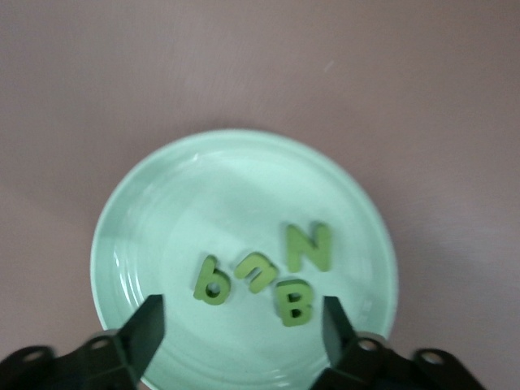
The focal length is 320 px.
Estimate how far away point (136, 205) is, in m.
0.21
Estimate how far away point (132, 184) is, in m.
0.20
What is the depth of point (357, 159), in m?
0.21
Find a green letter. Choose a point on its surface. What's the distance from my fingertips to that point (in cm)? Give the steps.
Where the fingertips would meet: at (242, 317), depth ≈ 16.4 cm
Green letter: at (214, 284), depth ≈ 22.8 cm
Ahead = object depth − fingertip depth = 22.8 − 16.4 = 6.4 cm
Right of the fingertips ≈ -2.5 cm
Down from the fingertips ≈ 0.0 cm
Straight-line distance = √(ahead² + right² + down²) = √(6.4² + (-2.5)² + 0.0²) = 6.9 cm
